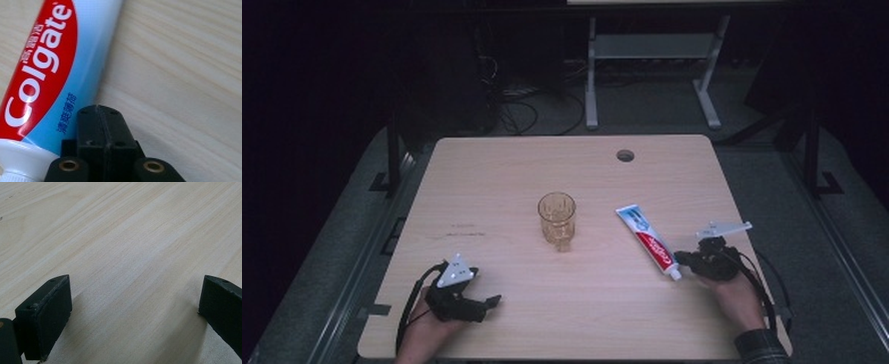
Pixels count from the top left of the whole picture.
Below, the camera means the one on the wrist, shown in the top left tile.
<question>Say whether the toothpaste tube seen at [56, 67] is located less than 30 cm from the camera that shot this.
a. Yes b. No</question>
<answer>a.</answer>
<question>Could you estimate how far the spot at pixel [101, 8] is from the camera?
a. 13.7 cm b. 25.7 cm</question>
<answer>a.</answer>
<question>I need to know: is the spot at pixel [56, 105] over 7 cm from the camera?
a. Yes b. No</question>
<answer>a.</answer>
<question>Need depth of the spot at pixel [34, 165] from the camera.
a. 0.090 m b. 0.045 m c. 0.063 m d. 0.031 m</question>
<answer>a.</answer>
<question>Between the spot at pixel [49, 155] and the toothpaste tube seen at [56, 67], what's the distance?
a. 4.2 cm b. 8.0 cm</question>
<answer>a.</answer>
